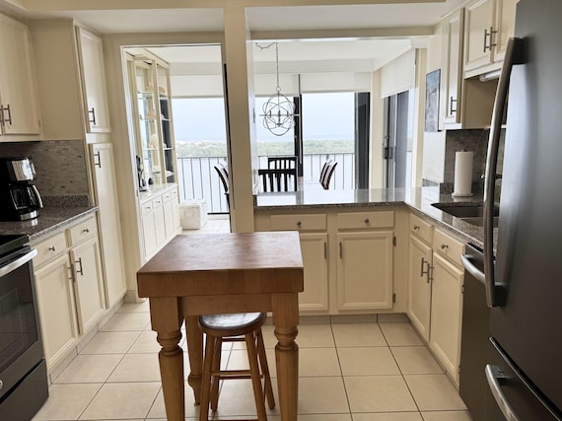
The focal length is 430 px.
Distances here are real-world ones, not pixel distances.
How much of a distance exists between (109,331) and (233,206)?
53.0 inches

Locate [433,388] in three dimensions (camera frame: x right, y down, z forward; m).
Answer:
(0.84, 0.99, 2.33)

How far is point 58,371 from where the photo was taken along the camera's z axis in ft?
8.64

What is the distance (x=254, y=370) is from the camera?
1765 mm

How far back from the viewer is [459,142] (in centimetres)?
317

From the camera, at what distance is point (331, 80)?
6638 mm

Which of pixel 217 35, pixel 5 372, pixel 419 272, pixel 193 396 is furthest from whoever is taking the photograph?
pixel 217 35

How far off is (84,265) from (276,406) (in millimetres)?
1599

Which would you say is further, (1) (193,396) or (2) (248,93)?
(2) (248,93)

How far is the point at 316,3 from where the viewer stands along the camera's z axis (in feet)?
8.90

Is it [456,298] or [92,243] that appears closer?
[456,298]

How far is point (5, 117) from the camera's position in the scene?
2630 millimetres

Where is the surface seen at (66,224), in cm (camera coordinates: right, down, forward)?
(-131, 9, 266)

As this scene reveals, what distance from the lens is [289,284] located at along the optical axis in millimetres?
1542

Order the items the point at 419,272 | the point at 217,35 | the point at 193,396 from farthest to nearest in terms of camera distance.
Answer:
the point at 217,35
the point at 419,272
the point at 193,396

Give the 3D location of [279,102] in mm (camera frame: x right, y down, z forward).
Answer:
(-20, -1681, 6662)

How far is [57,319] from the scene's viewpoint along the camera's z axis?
2533mm

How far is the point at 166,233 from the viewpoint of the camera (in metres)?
5.13

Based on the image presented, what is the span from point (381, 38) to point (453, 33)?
2.13ft

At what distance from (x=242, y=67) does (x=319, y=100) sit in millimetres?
4314

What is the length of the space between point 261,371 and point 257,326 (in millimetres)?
543

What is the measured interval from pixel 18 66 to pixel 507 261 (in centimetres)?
302

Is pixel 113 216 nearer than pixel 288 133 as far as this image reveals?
Yes
